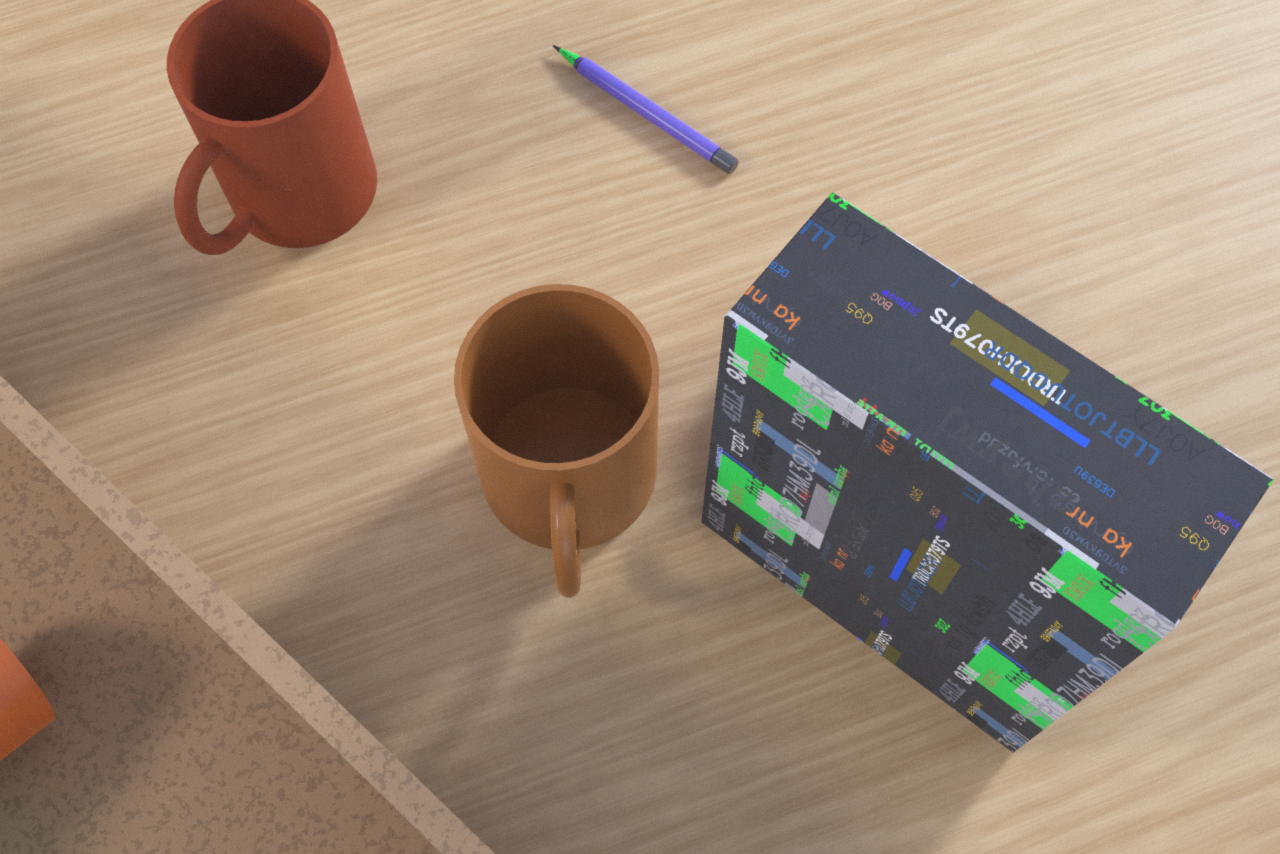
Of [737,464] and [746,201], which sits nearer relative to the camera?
[737,464]

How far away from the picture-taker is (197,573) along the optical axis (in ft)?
1.75

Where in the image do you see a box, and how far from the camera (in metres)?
[957, 477], 0.455 metres

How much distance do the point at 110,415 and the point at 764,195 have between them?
0.34 metres

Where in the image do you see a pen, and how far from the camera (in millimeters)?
[651,111], 748 millimeters

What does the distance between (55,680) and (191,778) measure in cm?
7.8

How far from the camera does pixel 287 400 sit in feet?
2.28

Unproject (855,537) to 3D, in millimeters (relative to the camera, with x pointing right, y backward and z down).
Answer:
(83, -553, 42)

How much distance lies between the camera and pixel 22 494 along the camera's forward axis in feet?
2.20

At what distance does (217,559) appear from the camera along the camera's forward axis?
662 mm

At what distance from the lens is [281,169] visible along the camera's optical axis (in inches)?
26.08

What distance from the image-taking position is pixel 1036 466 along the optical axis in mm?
456

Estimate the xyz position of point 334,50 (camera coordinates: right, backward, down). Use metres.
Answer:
(-0.137, -0.646, -0.169)

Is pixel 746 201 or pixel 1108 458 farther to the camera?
pixel 746 201

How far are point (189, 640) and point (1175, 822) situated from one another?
437 millimetres

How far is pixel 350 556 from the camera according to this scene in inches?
26.10

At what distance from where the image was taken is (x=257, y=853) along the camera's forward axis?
0.61 m

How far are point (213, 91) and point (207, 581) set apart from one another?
27.4cm

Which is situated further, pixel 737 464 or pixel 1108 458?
pixel 737 464
